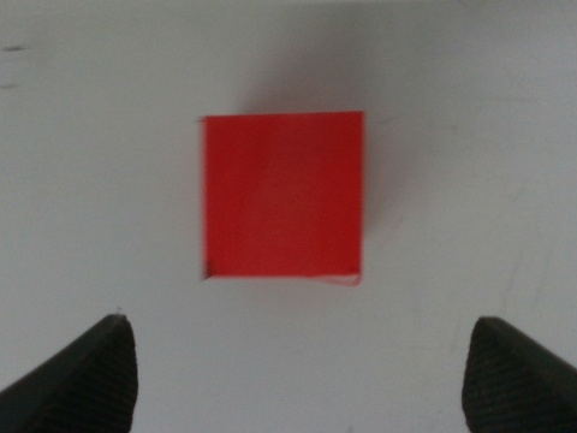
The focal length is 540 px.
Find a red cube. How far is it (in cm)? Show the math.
Pixel: (283, 158)
Edges: (283, 114), (283, 276)
Size in pixels = 276 - 114 = 162 px
Physical size ≈ 5.0 cm
Depth = focal length × physical size / size in pixels = 540 × 5.0 / 162 = 16.7 cm
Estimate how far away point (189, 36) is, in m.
0.215
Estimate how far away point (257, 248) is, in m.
0.170
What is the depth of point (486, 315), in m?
0.221
